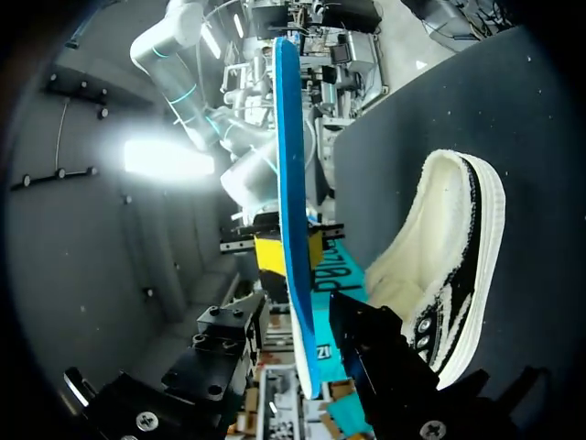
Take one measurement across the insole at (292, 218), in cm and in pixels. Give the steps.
Real size ≈ 1.1 cm
Edges: (279, 219), (307, 217)
Apparent size = √((307 - 279)² + (219 - 217)²) = 28 px
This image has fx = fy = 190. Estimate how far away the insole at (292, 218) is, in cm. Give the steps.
Distance from the camera = focal length · real size / apparent size = 190 · 1.1 / 28 = 7.5 cm
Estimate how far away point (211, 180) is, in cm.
442.1
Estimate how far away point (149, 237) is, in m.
2.32
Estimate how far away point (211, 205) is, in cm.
455.2
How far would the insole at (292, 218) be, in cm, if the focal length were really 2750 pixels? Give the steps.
Distance from the camera = focal length · real size / apparent size = 2750 · 1.1 / 28 = 108.0 cm
